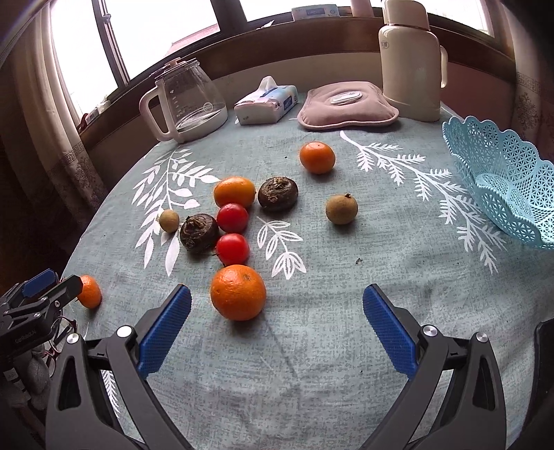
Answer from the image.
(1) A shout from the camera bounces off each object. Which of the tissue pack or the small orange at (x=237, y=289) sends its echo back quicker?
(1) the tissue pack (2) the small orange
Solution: 2
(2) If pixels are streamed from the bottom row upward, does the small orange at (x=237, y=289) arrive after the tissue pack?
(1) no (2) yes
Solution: 1
